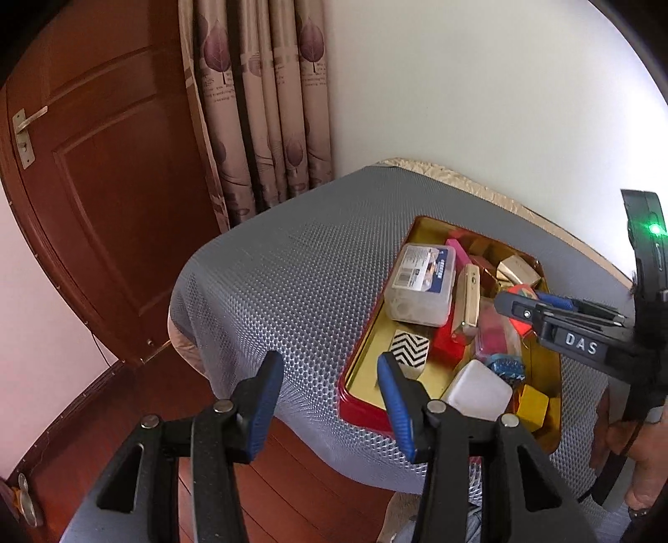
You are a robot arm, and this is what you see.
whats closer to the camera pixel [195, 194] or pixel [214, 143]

pixel [214, 143]

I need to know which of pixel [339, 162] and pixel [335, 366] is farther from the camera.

pixel [339, 162]

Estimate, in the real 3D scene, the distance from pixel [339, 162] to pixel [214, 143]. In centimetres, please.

~42.1 centimeters

